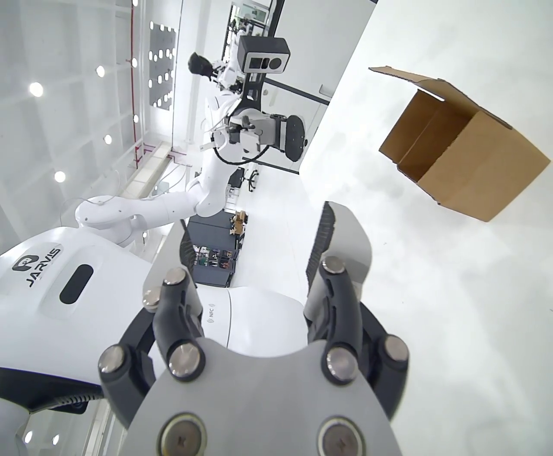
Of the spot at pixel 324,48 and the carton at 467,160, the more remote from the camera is the spot at pixel 324,48.
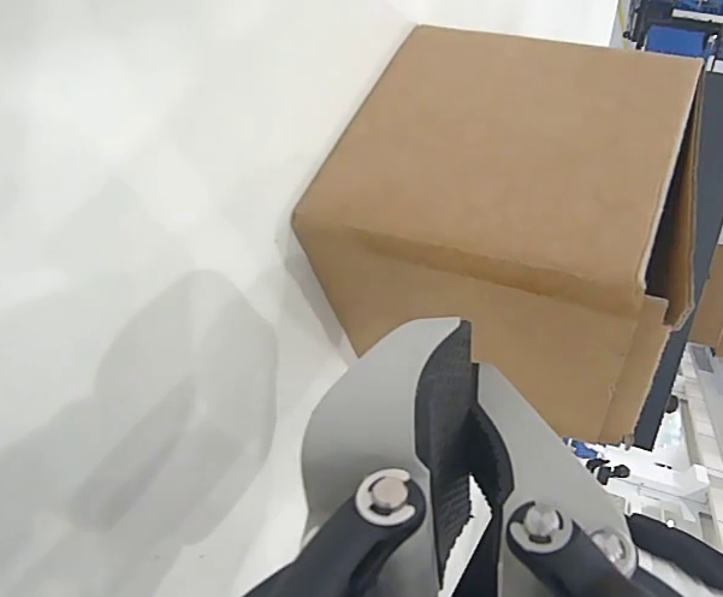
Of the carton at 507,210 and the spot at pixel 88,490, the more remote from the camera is the carton at 507,210.
